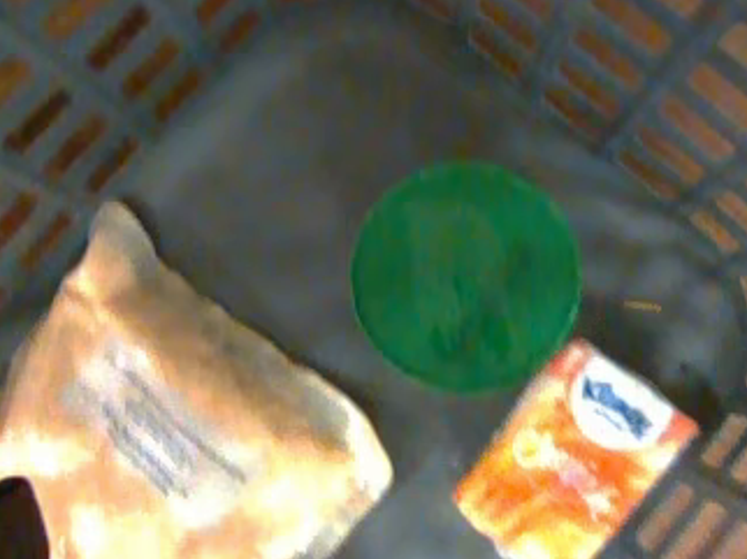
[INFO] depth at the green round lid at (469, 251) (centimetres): 21.2
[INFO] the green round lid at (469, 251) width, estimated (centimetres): 6.4
